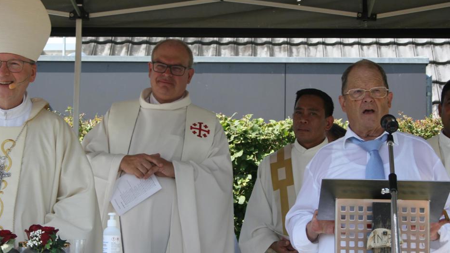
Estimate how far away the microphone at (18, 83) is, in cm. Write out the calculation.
Edge pixels: (8, 88), (28, 76)
Physical span across the line of sight ≈ 13.0 cm
Span in the image = √((28 - 8)² + (88 - 76)²) = 23 px
Focal length ≈ 700 px
Depth = focal length · physical span / span in the image = 700 · 13.0 / 23 = 395.7 cm
